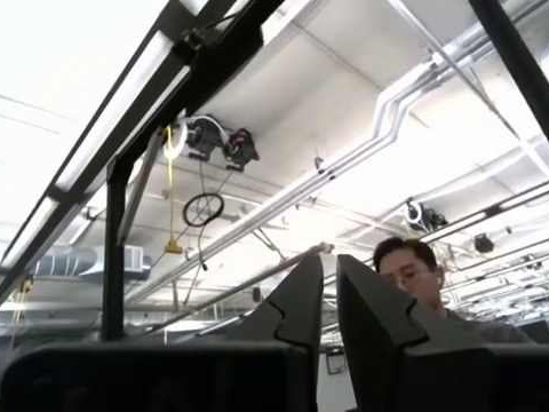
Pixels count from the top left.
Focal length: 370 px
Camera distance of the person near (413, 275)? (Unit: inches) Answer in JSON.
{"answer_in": 41.5}
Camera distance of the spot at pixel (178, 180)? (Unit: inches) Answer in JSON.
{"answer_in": 142.7}
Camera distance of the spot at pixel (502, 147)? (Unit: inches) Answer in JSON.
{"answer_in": 150.2}
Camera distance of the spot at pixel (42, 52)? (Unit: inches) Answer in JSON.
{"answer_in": 90.2}
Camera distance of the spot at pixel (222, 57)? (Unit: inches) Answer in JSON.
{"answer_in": 28.6}
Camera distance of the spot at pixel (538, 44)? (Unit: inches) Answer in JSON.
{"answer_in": 99.6}
